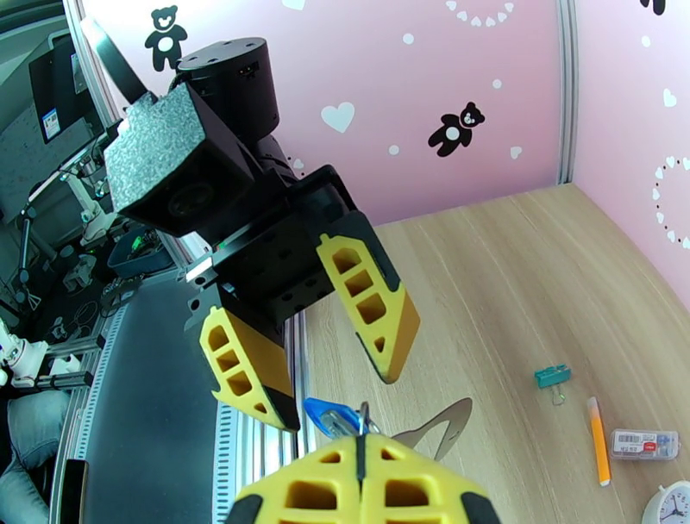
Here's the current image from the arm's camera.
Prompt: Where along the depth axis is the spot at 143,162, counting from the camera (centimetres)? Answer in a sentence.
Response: In this image, the depth of the spot at 143,162 is roughly 9.3 cm.

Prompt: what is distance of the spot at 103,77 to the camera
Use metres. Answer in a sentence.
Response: From the lens, the spot at 103,77 is about 0.519 m away.

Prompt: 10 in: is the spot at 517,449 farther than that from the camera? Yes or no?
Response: Yes

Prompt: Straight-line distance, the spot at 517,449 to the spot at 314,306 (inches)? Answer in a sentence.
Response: distance from the spot at 517,449 to the spot at 314,306 is roughly 16.8 in

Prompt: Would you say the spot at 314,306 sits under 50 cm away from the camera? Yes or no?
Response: No

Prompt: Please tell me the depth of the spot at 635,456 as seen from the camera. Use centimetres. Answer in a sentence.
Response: The spot at 635,456 sits 31.0 cm from the camera.

